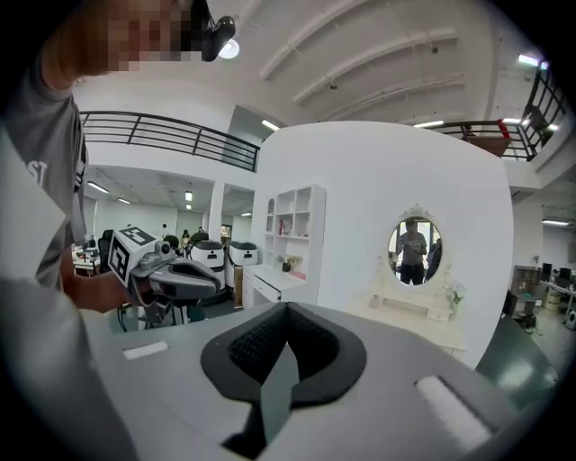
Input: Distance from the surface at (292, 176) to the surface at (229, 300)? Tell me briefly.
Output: My estimate is 8.3 ft.
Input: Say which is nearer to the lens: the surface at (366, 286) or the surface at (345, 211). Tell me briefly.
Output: It's the surface at (366, 286).
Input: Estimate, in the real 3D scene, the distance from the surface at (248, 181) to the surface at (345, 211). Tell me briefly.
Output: About 8.8 ft.
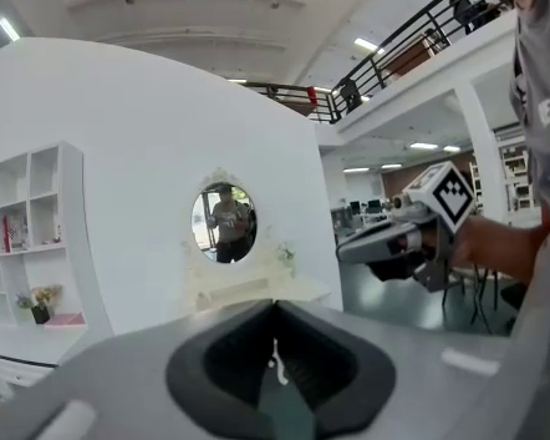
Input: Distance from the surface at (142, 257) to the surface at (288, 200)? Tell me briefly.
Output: My estimate is 3.8 ft.
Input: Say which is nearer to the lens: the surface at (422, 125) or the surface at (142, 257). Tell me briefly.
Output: It's the surface at (142, 257).
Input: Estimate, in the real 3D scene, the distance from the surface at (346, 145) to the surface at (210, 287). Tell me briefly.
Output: About 14.2 ft.
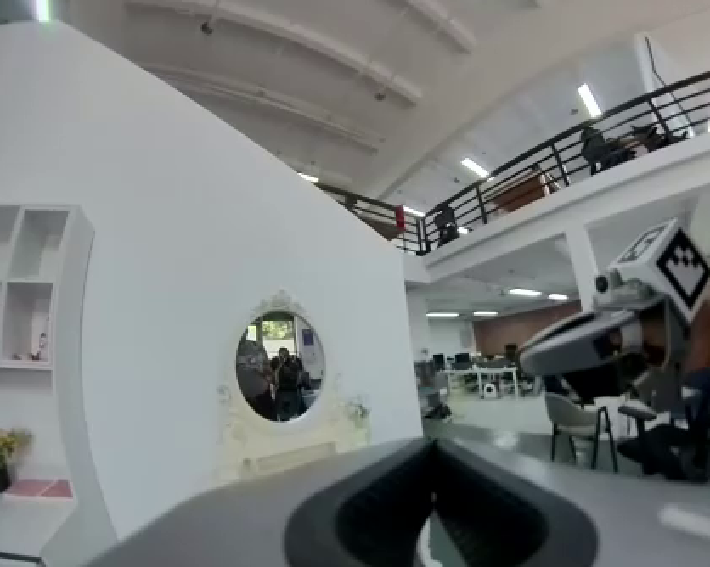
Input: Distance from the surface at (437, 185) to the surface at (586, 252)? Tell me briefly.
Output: My estimate is 17.3 ft.
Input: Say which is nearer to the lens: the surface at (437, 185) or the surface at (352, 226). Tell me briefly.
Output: It's the surface at (352, 226).
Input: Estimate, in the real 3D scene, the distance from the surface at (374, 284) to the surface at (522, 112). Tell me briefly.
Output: About 17.8 ft.
